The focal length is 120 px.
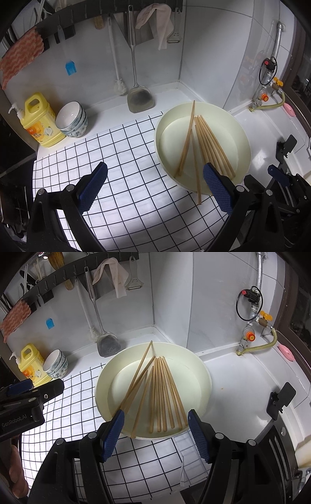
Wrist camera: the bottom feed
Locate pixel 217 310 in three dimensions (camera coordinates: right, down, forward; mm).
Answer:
(181, -220, 269)

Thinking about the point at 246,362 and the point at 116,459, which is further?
the point at 246,362

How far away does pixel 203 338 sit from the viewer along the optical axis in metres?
0.345

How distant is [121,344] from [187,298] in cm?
36.4

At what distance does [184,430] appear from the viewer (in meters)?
0.207

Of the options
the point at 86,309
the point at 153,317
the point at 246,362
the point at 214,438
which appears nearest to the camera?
the point at 214,438

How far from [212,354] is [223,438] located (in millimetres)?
400

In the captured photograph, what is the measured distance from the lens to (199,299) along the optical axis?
230 mm

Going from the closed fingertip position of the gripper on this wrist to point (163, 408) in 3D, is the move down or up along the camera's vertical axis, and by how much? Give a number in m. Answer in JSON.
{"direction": "down", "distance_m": 0.025}

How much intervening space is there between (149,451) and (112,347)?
1.287 feet

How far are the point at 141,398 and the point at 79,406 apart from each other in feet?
0.712

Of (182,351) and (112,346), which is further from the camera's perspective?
(112,346)

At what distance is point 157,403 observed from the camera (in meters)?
0.303

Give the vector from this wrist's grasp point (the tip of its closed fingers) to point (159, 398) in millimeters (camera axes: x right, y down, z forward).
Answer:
(8, 1, 183)

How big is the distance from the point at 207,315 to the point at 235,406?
28.2 centimetres

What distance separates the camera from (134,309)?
436 mm

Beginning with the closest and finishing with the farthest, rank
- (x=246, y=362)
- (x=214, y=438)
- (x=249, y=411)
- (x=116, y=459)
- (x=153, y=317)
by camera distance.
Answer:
1. (x=214, y=438)
2. (x=116, y=459)
3. (x=249, y=411)
4. (x=246, y=362)
5. (x=153, y=317)

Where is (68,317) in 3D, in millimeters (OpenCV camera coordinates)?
(-350, -270, 327)

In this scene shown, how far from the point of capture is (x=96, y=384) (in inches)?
10.94

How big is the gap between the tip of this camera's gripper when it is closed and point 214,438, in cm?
7.0

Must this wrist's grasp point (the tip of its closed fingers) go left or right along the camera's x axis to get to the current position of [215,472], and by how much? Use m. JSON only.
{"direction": "right", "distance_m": 0.031}

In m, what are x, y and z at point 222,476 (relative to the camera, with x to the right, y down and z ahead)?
(0.036, 0.049, 0.042)

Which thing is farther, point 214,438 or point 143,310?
point 143,310

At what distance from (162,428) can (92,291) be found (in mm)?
465

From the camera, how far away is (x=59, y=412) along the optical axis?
12.53 inches

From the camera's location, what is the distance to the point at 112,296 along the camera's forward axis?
1.151 feet

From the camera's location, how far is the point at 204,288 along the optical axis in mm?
205
